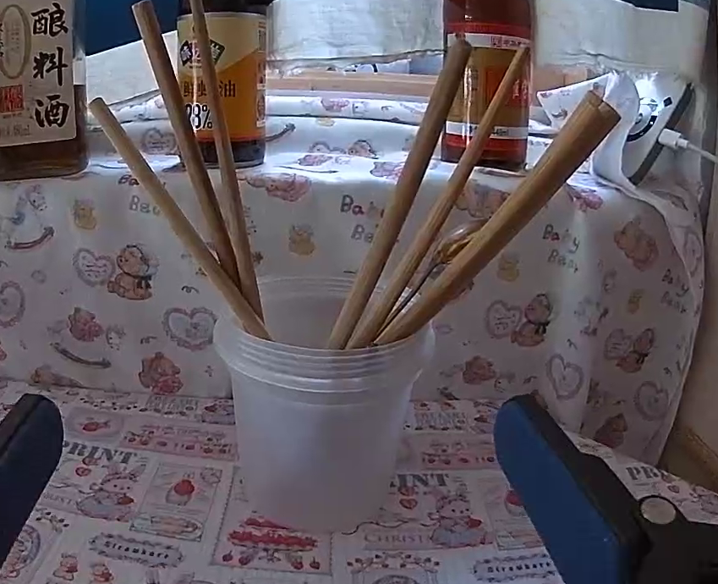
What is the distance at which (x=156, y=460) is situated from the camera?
269 mm

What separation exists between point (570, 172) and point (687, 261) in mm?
218

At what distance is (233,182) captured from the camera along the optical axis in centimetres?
21.1

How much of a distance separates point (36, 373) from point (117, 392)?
0.063 meters

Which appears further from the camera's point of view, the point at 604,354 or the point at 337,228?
the point at 604,354

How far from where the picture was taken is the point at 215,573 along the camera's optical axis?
0.657 feet

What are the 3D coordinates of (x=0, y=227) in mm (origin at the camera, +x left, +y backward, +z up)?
(229, -274, 38)

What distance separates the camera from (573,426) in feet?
1.120

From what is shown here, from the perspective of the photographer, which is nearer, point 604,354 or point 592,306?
point 592,306

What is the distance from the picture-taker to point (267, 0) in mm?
290

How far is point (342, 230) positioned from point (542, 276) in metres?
0.137

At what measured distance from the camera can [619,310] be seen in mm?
341

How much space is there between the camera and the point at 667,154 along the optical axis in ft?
1.093

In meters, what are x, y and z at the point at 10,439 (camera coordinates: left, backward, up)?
(0.062, -0.077, -0.029)

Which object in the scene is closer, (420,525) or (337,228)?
(420,525)

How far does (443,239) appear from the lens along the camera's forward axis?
0.310 metres

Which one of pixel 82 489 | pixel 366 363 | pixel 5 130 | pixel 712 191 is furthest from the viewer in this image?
pixel 712 191

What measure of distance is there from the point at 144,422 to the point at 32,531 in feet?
0.364

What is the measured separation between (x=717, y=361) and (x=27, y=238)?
1.558ft

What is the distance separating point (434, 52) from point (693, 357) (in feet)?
0.967

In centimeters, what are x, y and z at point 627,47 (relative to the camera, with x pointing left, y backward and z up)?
(-19.9, -30.6, 16.5)

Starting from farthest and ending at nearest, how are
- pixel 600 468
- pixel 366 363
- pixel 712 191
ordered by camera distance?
pixel 712 191 > pixel 366 363 > pixel 600 468

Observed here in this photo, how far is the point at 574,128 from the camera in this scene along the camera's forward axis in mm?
142
